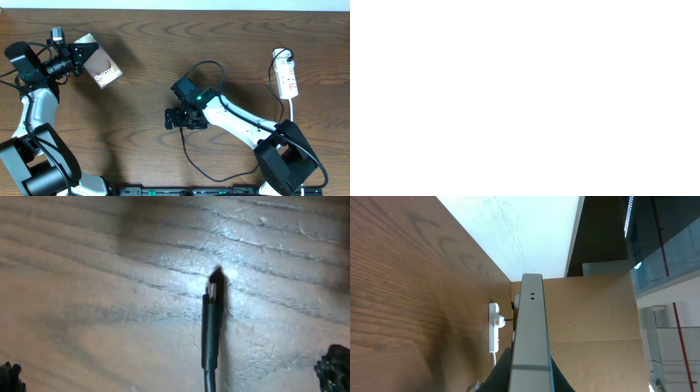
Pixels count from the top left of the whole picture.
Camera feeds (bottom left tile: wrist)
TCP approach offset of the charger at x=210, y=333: 1.2in.
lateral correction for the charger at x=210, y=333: Right.
